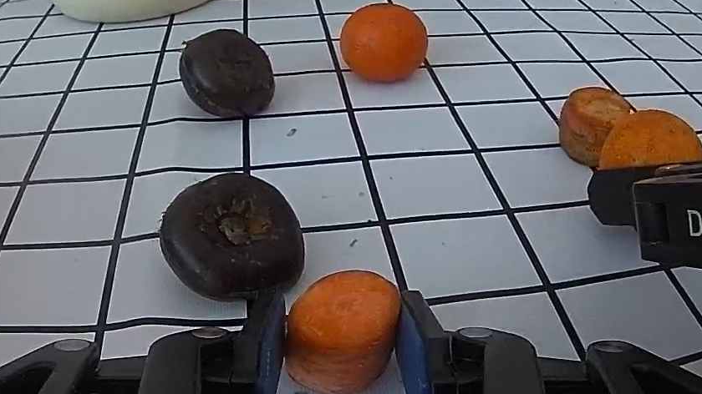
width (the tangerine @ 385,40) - 1.7 inches
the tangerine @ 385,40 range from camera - 11.4 inches
